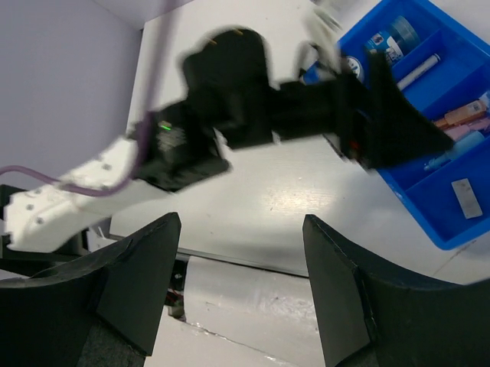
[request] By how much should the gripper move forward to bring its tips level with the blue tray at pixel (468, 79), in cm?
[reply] 28.6
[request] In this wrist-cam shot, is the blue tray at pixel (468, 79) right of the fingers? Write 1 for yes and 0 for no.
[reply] 1
